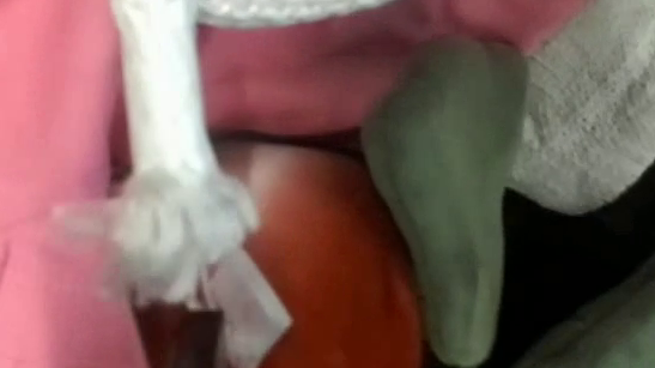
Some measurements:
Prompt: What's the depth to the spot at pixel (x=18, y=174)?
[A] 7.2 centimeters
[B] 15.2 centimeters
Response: B

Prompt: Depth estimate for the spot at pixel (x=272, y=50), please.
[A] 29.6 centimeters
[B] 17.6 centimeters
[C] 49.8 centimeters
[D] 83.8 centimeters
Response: B

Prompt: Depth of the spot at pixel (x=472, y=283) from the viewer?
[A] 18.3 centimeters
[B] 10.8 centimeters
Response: A

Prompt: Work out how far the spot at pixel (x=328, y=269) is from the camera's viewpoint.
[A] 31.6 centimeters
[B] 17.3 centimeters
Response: B

